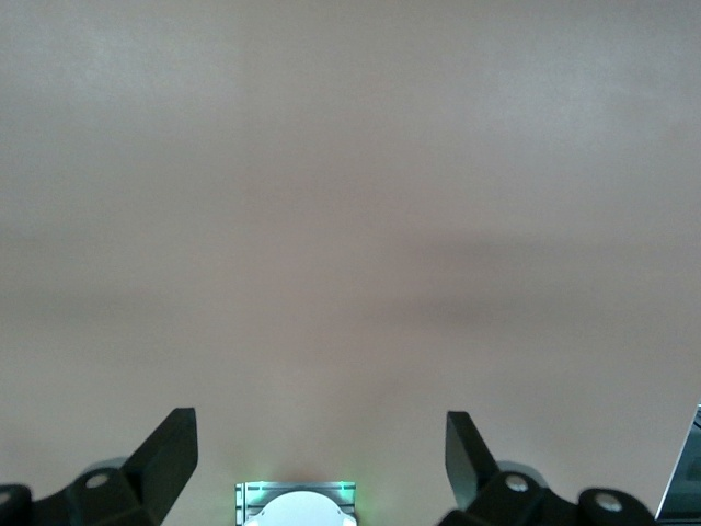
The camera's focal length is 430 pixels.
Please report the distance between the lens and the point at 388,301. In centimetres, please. around 61.4 centimetres
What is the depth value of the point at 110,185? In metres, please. around 0.532 metres
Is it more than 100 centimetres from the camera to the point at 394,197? nope
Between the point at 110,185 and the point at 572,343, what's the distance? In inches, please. around 27.6 inches
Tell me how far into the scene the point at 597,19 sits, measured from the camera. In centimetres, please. around 52.1 centimetres
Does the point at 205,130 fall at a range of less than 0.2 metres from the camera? nope
